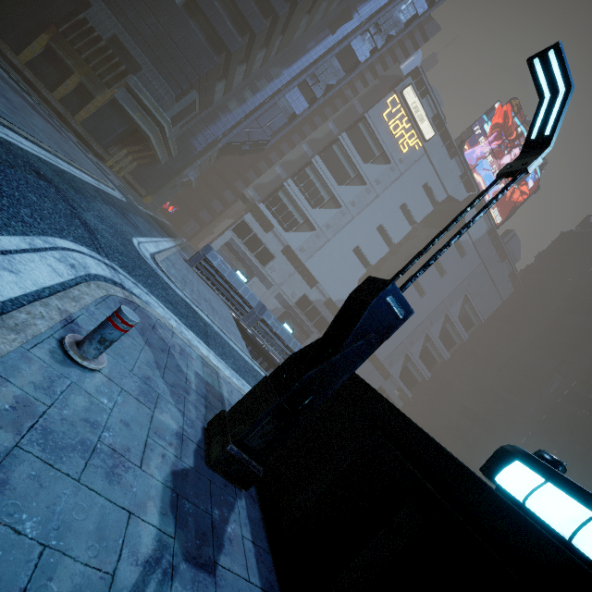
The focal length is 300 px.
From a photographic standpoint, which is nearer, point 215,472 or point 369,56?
point 215,472

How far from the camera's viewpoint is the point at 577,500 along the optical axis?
207 cm

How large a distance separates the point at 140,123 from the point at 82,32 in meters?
6.39

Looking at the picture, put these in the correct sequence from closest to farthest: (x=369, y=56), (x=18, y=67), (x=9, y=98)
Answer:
(x=9, y=98) → (x=18, y=67) → (x=369, y=56)

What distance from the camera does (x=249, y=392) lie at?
3.96 metres

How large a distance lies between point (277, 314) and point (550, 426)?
4730 centimetres

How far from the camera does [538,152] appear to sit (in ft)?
13.9

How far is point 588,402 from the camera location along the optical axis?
4691 cm

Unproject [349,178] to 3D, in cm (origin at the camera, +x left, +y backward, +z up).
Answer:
(-903, -5028, 1988)

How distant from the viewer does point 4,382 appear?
6.55ft

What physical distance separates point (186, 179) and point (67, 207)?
34.7m

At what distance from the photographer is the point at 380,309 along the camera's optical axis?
12.1 feet

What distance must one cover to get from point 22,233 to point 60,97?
28.0m

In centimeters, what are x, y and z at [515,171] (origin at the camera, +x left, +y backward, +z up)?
(-315, -425, 178)

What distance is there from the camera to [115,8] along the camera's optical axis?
23234 millimetres

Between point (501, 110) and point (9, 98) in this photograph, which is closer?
point (9, 98)

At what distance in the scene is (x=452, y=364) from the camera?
67375 millimetres

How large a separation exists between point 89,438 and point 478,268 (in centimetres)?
7229

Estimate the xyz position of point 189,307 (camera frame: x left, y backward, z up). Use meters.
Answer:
(3.31, -9.16, -0.36)

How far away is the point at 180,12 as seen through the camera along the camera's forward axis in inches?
966

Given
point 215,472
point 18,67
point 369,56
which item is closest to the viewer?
point 215,472

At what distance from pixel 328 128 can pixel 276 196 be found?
1563 cm

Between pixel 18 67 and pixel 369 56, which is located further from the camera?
pixel 369 56
